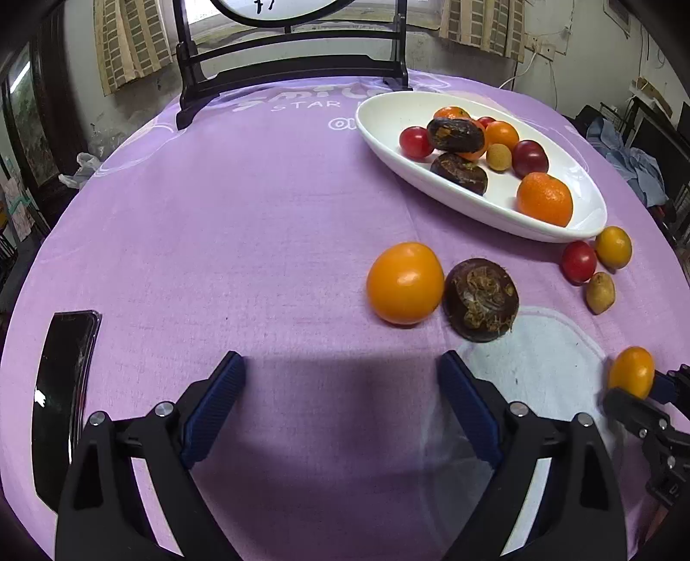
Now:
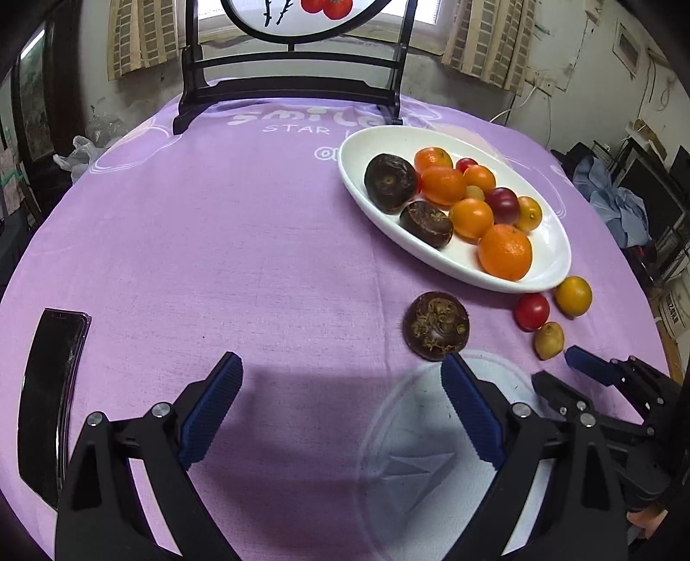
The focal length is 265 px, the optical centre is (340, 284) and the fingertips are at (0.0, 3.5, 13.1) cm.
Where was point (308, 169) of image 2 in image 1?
[325, 139]
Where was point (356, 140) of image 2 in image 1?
[371, 104]
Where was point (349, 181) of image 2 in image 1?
[373, 138]
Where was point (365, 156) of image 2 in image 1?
[384, 119]
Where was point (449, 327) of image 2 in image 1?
[493, 294]
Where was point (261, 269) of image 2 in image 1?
[289, 237]
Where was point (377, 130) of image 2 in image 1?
[391, 95]
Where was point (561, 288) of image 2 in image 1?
[600, 239]
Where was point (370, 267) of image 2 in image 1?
[408, 225]
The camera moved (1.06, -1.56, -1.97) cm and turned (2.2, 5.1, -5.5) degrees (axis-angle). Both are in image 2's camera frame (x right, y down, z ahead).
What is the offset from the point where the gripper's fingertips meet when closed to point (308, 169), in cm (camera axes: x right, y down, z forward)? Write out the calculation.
Match in image 1: (325, 139)
Lens distortion: too large to triangulate
Depth ≈ 25.1 cm
Right of the camera ≈ -3.3 cm
Down from the camera ≈ -11.7 cm
From the fingertips = (right, down, depth) - fingertips = (-3.3, -11.7, 25.1) - (0.0, 3.5, 13.1) = (-3.3, -15.2, 12.0) cm
Would the fingertips close on that exact spot? no
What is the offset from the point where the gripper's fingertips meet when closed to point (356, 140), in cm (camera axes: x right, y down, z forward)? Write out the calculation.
Match in image 1: (371, 104)
Lens distortion: too large to triangulate
Depth ≈ 24.6 cm
Right of the camera ≈ 1.6 cm
Down from the camera ≈ -15.0 cm
From the fingertips = (right, down, depth) - fingertips = (1.6, -15.0, 24.6) - (0.0, 3.5, 13.1) = (1.6, -18.5, 11.5) cm
Would the fingertips close on that exact spot? no
